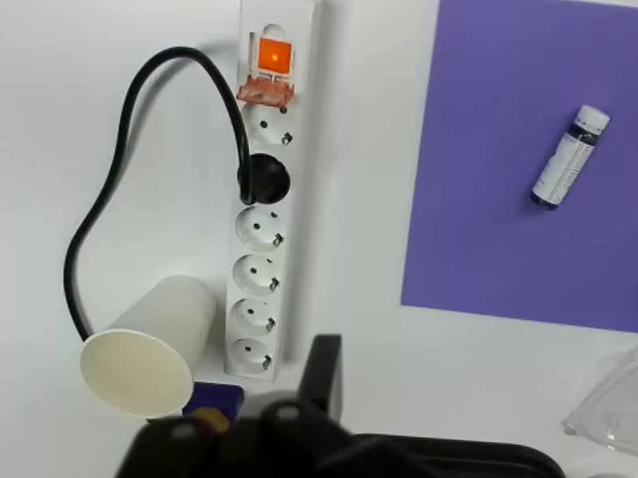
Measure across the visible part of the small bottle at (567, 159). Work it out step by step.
Real span ~ 7.7 cm
Opposite edges: (541, 204), (597, 109)
Apparent span = sqrt((597 - 541)**2 + (204 - 109)**2) = 110 px
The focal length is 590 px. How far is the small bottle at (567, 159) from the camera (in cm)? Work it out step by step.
Depth = focal length * real span / apparent span = 590 * 7.7 / 110 = 41.3 cm
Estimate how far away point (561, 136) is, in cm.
45.2
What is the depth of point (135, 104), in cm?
45.7
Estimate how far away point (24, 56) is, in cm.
44.1
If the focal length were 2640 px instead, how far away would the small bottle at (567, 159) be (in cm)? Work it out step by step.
Depth = focal length * real span / apparent span = 2640 * 7.7 / 110 = 184.8 cm
